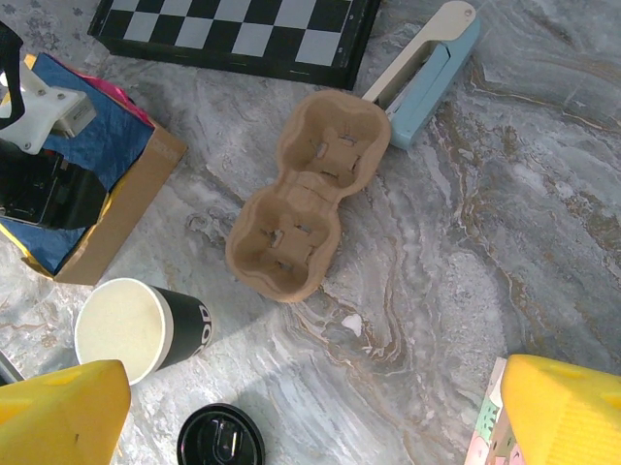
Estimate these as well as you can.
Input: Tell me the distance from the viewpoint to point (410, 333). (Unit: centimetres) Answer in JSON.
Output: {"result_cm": 35.7}
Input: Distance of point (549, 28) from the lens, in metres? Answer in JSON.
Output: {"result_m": 0.386}
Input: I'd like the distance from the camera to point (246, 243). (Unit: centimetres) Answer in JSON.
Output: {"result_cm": 38.1}
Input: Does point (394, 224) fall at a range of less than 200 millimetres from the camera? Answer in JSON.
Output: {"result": false}
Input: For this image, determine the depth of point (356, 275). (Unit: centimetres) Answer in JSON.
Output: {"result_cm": 38.2}
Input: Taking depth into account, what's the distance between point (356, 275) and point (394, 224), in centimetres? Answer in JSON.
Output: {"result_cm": 6.4}
